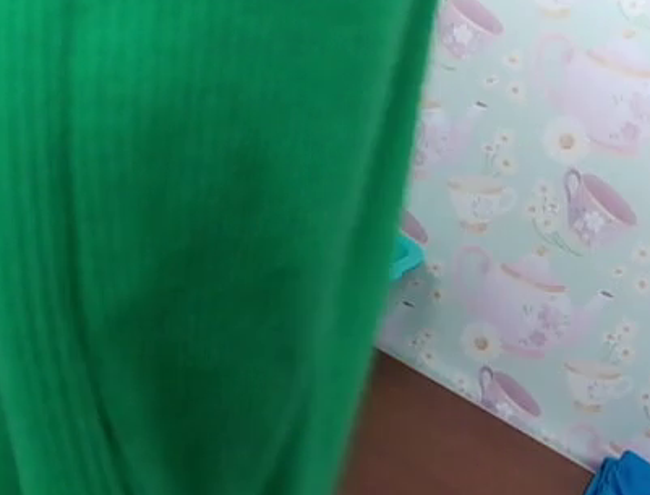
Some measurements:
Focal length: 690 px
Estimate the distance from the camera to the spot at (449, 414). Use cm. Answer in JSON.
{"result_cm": 55.4}
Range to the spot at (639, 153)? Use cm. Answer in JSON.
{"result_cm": 50.3}
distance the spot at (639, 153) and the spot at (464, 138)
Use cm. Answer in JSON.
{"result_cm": 15.2}
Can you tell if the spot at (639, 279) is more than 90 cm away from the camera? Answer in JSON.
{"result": false}
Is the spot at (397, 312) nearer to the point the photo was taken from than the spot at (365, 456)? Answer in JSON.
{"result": false}
